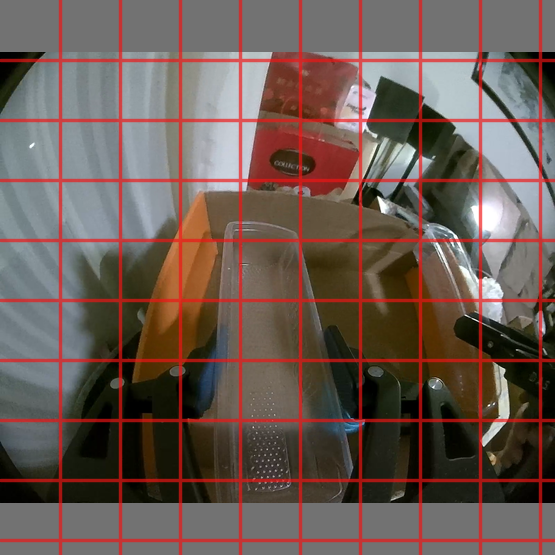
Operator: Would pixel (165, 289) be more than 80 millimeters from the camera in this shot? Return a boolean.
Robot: true
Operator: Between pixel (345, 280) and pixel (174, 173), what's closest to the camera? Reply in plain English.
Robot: Measured from the camera, the closer of pixel (345, 280) and pixel (174, 173) is pixel (174, 173).
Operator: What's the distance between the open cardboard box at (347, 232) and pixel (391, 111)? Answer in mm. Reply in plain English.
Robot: As the crow flies, the open cardboard box at (347, 232) to pixel (391, 111) is 614 millimeters.
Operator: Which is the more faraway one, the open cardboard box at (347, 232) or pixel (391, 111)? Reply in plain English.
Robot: Seen from the camera, of the open cardboard box at (347, 232) and pixel (391, 111) the further one is pixel (391, 111).
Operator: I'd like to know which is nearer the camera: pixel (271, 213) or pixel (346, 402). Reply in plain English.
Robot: In this photo, of pixel (271, 213) and pixel (346, 402), the one closer to the camera is pixel (346, 402).
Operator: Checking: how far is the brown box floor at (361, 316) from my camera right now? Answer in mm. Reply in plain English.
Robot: The distance between the lens and the brown box floor at (361, 316) is 235 millimeters.
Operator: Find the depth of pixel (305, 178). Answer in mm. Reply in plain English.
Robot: Relative to the camera, pixel (305, 178) sits at a depth of 525 millimeters.
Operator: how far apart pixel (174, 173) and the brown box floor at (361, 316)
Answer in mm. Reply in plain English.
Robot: A straight line from pixel (174, 173) to the brown box floor at (361, 316) would be 279 millimeters long.
